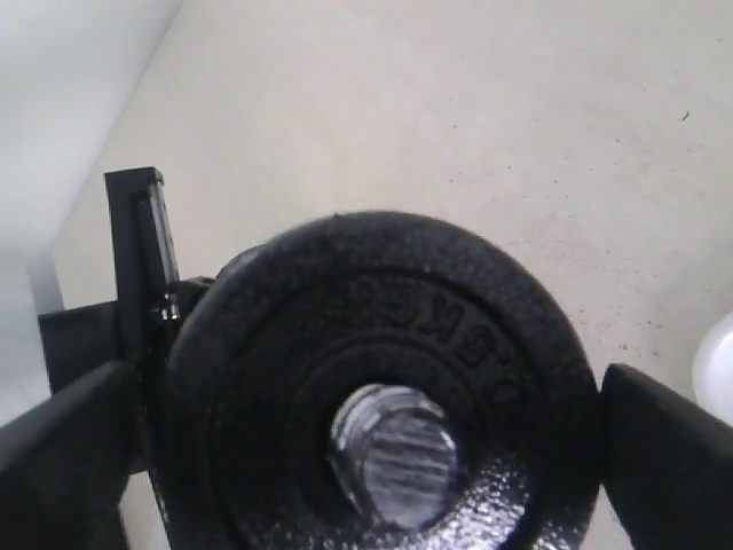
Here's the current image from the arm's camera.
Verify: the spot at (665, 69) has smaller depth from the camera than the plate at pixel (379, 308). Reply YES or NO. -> NO
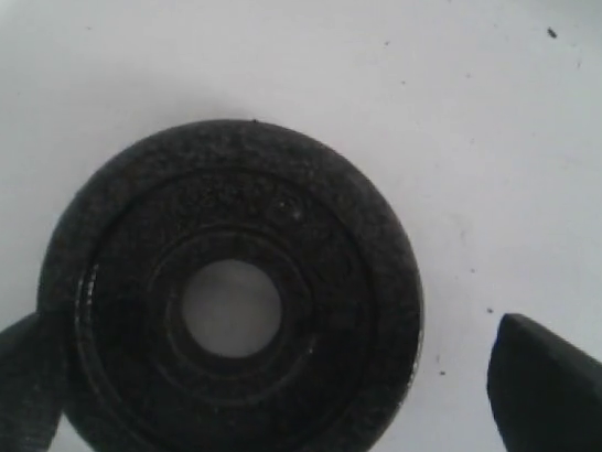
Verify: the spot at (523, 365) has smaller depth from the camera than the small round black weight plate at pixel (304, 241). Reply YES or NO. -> YES
